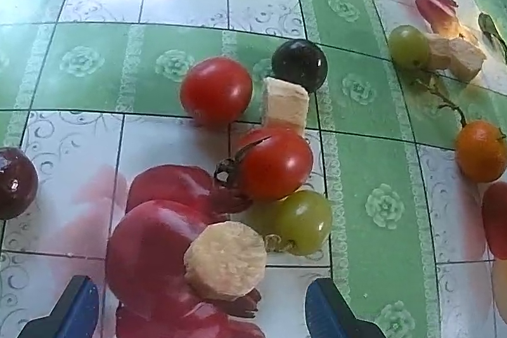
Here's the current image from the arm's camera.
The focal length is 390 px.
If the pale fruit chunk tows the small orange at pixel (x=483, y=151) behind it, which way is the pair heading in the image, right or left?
left
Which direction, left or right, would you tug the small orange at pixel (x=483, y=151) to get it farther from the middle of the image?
right
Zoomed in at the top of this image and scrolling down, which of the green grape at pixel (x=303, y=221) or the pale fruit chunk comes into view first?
the pale fruit chunk
